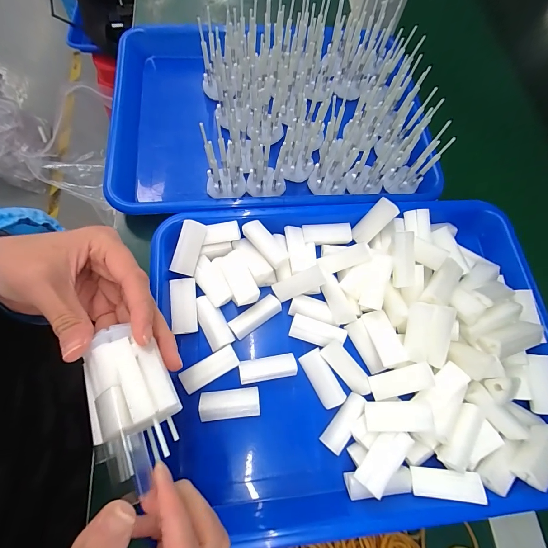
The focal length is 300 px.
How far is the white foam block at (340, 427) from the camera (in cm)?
23.4
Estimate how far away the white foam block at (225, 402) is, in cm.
23.3
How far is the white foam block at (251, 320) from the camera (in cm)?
25.7
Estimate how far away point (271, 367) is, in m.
0.235
